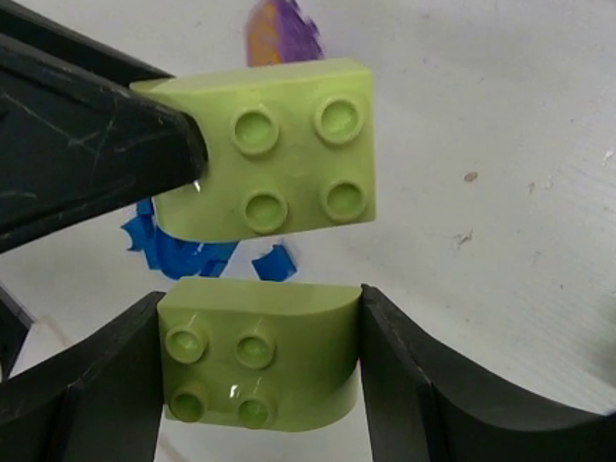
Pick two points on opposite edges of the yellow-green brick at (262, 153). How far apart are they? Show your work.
Physical span ≈ 3.2 cm
Edge pixels: (251, 69), (273, 234)
Apparent span = √((273 − 251)² + (234 − 69)²) = 166 px
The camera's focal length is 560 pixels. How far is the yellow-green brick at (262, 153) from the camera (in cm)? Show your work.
Distance = focal length × physical span ÷ apparent span = 560 × 3.2 ÷ 166 = 10.8 cm
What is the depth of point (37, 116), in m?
0.10
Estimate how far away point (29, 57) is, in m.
0.09
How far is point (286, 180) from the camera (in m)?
0.11
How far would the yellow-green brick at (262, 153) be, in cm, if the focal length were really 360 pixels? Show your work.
Distance = focal length × physical span ÷ apparent span = 360 × 3.2 ÷ 166 = 6.9 cm
